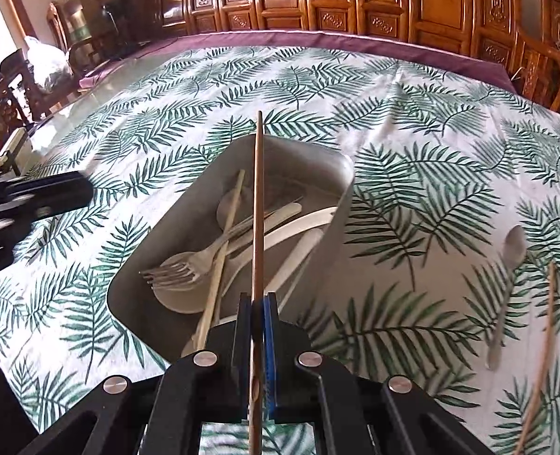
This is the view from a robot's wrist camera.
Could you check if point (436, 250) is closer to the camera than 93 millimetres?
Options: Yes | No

No

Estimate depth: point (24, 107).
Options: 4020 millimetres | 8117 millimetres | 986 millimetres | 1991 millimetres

986 millimetres

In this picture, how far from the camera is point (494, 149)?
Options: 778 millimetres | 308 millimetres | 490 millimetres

308 millimetres

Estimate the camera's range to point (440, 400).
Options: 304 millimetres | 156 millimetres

156 millimetres

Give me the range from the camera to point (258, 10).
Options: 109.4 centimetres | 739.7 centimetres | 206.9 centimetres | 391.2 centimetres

109.4 centimetres

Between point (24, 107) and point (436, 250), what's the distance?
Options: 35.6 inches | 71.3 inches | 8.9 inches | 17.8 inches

71.3 inches

